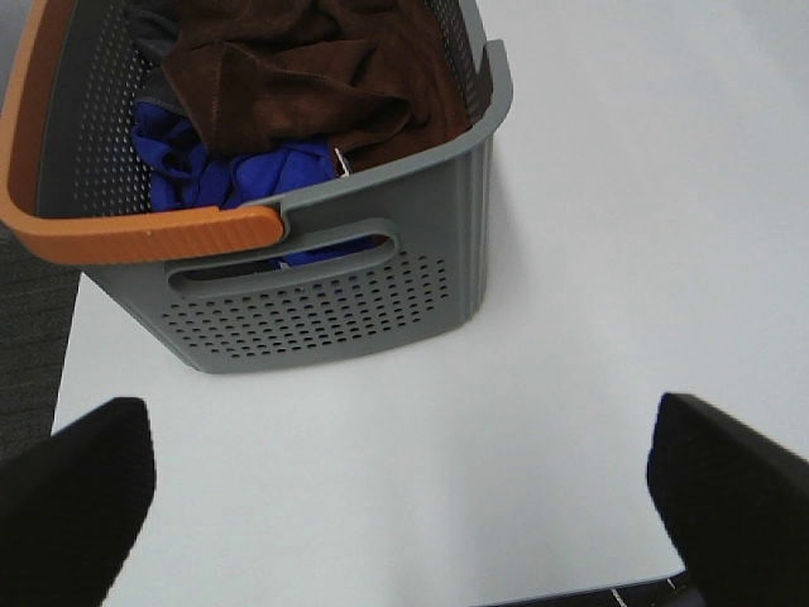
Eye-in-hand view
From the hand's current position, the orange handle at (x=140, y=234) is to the left.
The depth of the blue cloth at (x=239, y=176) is 46 centimeters.
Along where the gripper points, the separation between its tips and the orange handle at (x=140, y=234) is 17 centimeters.
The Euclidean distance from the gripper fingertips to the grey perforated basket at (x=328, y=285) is 24 centimeters.
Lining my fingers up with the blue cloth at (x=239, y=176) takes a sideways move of 11 centimeters to the left.
